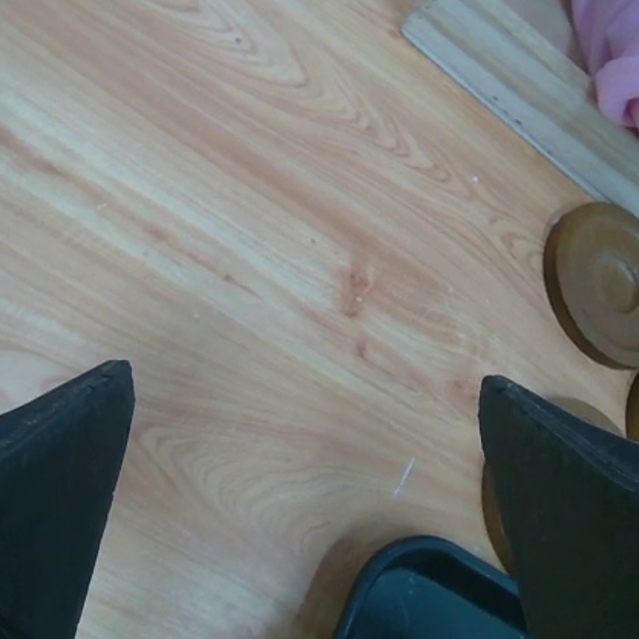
(1) How much more must the gripper move forward for its fingers to be level with the dark brown coaster at <612, 282>?
1: 14 inches
2: 7 inches
Solution: 2
(2) Based on this wrist cam shot, is the dark brown coaster at <612, 282> left of where the TCP is now?
1: Yes
2: No
Solution: 2
